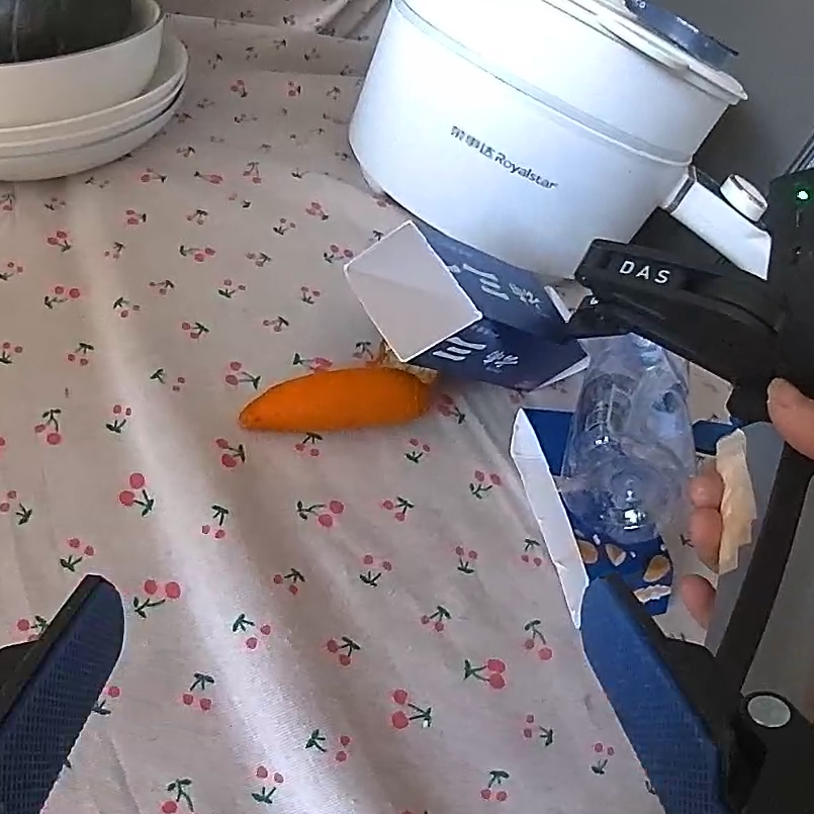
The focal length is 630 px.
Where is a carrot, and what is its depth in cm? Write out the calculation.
Pixel: (337, 400)
Opposite edges: (243, 407), (433, 389)
Span in the image = √((433 − 243)² + (407 − 389)²) = 191 px
Actual span ≈ 8.1 cm
Depth = focal length × actual span ÷ span in the image = 630 × 8.1 ÷ 191 = 26.7 cm
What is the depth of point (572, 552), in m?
0.241
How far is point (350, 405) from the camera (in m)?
0.250
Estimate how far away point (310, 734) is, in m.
0.180
